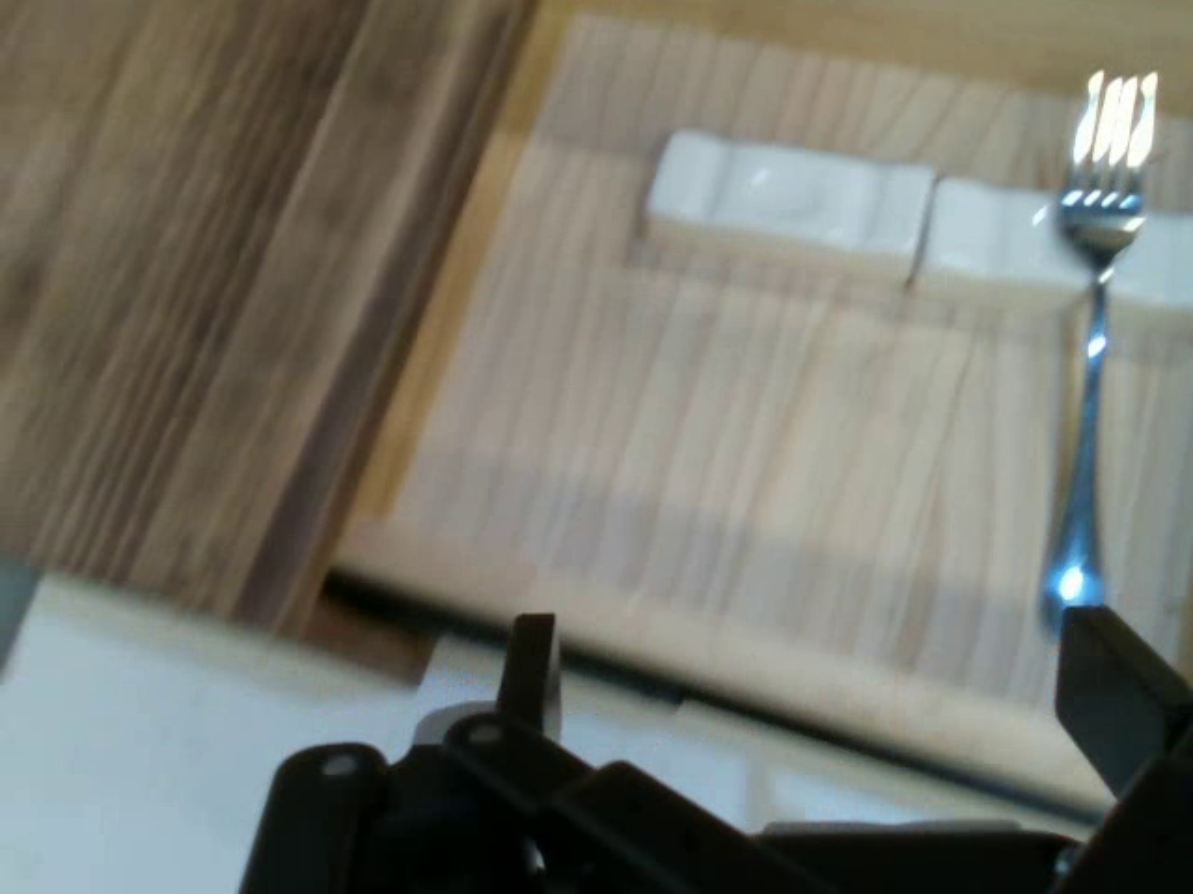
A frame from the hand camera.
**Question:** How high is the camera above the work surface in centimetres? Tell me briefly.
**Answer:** The lens's height over the work surface is 29.7 cm.

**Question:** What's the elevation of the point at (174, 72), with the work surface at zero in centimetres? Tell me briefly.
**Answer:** Measured up from the work surface, the point at (174, 72) is at 0.0 cm.

